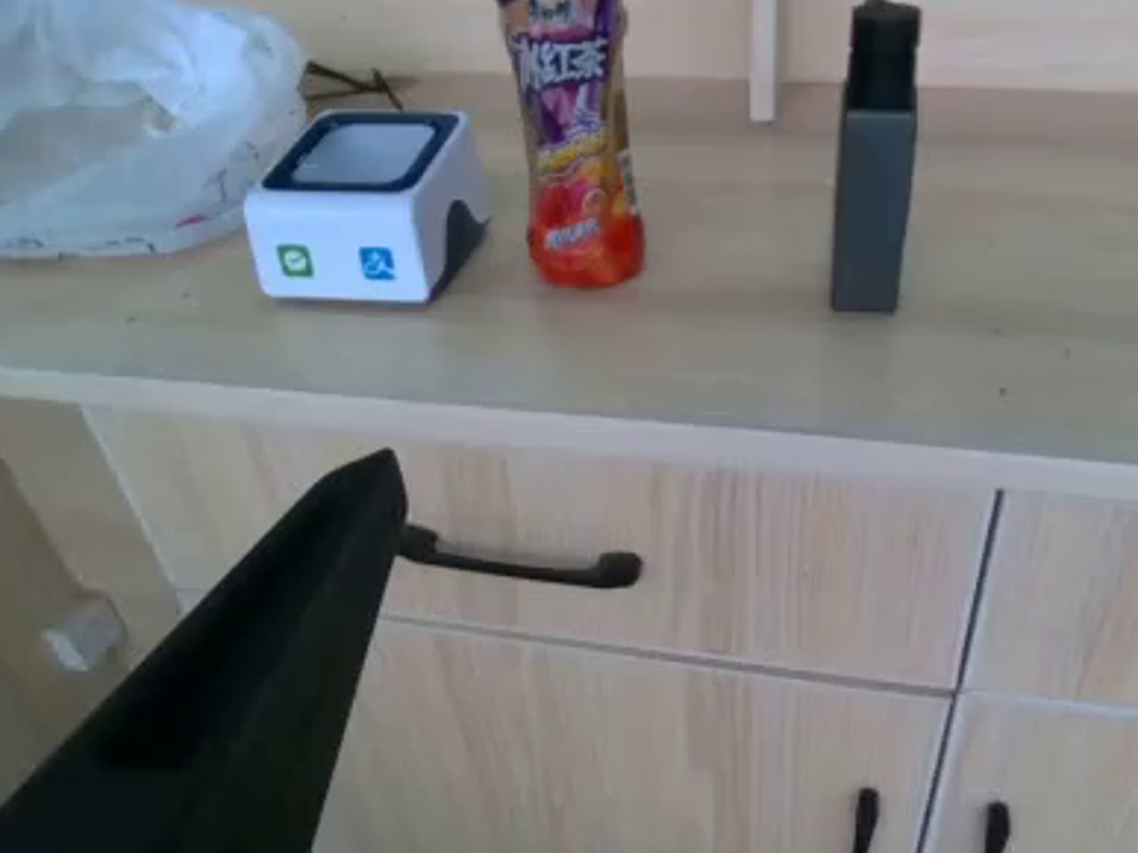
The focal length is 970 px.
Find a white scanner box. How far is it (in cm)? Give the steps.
Location: (369, 207)
Edges: (245, 207), (492, 207)
Apparent size = 492 - 245 = 247 px
Real size ~ 13.3 cm
Distance = focal length * real size / apparent size = 970 * 13.3 / 247 = 52.2 cm
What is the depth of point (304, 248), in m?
0.492
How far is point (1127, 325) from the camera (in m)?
0.465
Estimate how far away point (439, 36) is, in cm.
78.1
